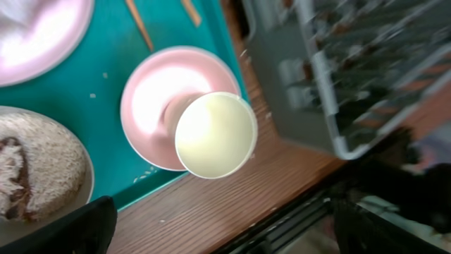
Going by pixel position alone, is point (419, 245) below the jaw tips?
yes
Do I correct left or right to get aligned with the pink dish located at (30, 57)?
left
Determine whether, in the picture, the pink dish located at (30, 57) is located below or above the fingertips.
above
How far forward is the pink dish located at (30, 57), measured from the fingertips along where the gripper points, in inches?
4.9
